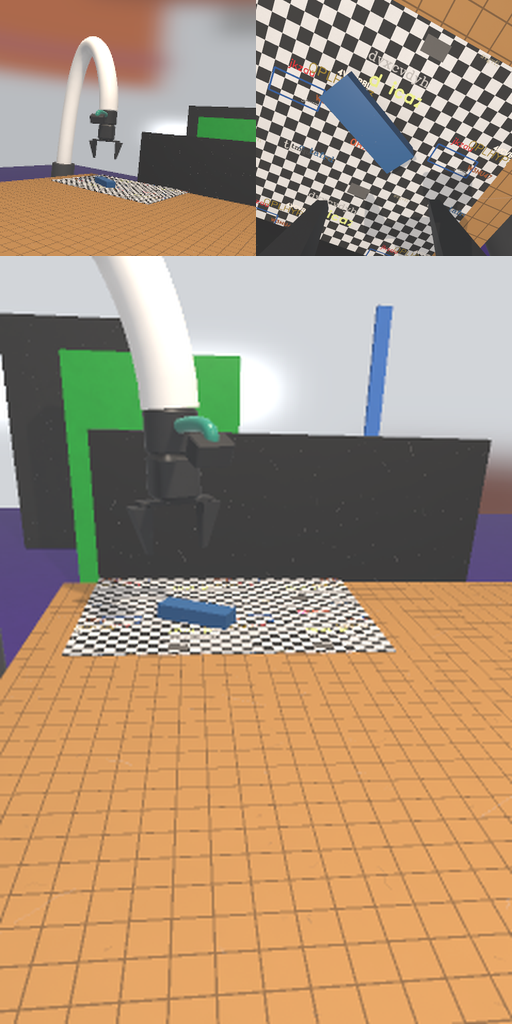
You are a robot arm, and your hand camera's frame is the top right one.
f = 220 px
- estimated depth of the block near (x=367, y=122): 18.2cm
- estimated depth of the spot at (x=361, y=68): 18.2cm
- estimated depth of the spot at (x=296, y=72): 18.7cm
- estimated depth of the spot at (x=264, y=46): 18.1cm
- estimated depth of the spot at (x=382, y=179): 22.4cm
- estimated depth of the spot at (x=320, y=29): 17.3cm
